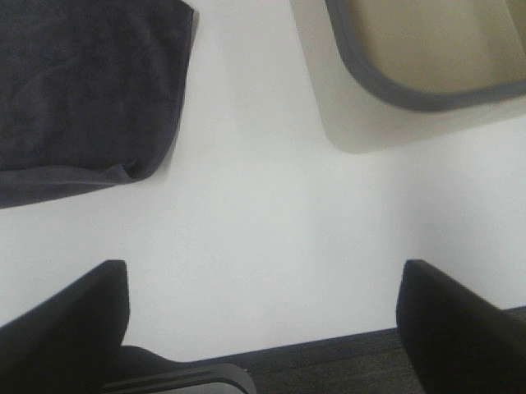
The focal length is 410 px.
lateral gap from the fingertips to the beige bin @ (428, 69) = 175 mm to the right
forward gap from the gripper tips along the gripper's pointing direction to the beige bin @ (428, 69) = 329 mm
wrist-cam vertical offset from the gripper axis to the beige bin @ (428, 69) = 30 mm up
